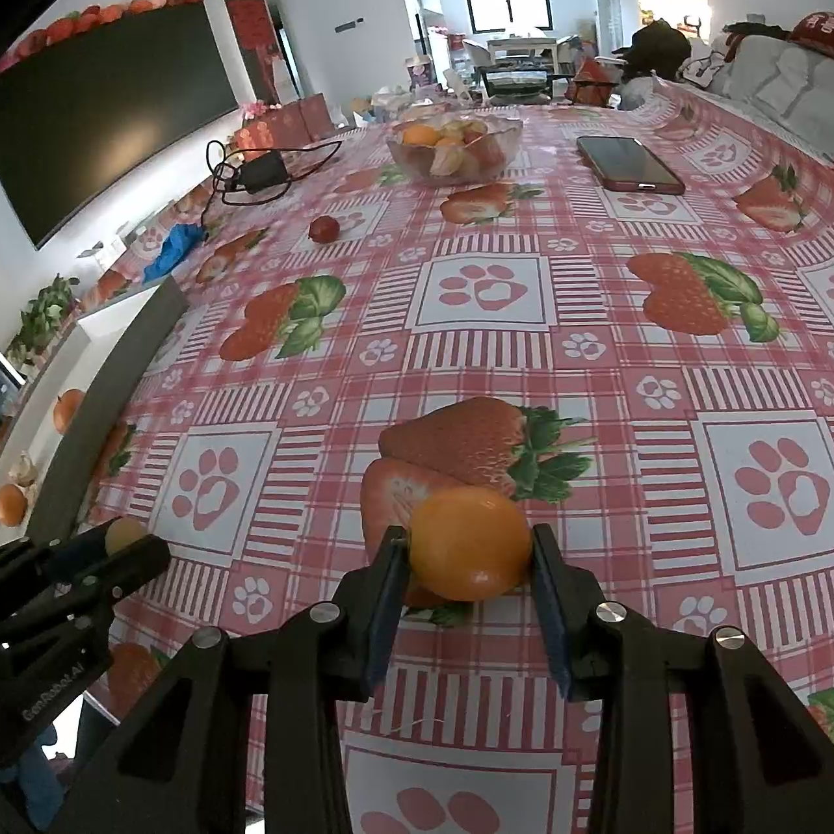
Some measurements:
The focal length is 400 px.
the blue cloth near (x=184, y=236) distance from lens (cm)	35.1
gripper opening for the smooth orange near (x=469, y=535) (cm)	3.3
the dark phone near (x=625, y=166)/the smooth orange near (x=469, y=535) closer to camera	smooth orange
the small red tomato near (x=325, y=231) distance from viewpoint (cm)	26.9
